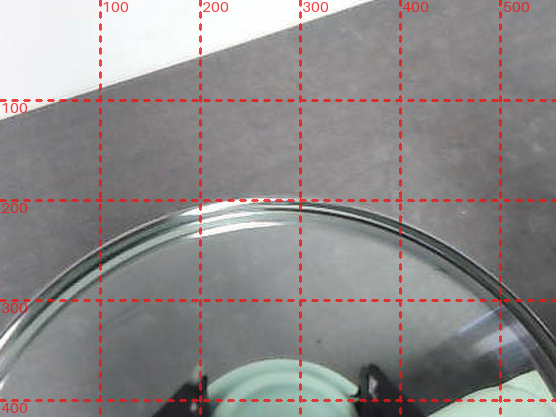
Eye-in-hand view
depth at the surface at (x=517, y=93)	53.6 centimetres
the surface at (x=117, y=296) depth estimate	16.1 centimetres
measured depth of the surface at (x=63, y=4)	44.7 centimetres
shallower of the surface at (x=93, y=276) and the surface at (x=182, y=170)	the surface at (x=93, y=276)
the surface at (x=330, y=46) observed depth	57.0 centimetres
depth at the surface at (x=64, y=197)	46.5 centimetres
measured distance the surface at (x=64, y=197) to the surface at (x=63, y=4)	13.8 centimetres
